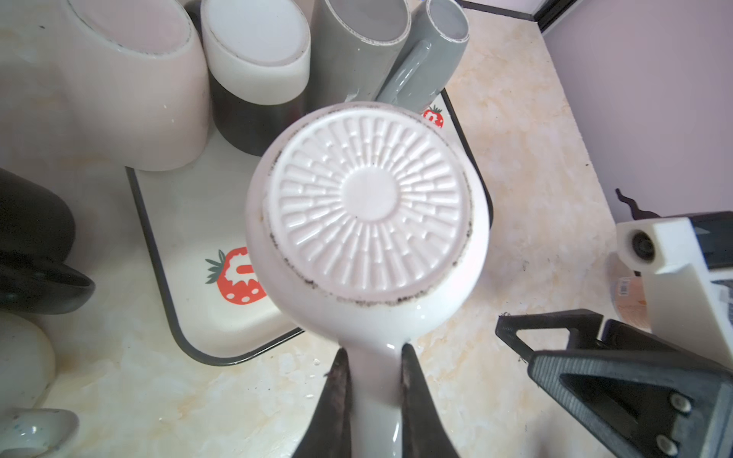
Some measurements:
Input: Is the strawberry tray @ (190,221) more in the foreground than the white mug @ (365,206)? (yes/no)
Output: no
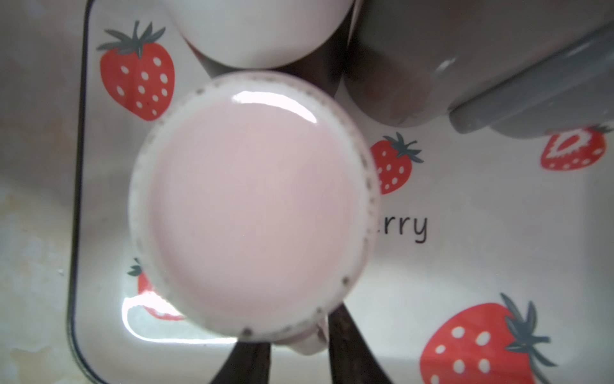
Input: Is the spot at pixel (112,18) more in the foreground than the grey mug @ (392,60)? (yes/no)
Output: no
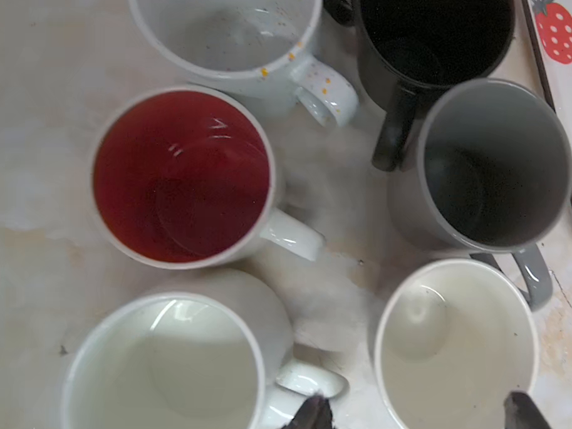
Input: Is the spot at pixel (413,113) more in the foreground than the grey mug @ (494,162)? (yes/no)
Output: yes
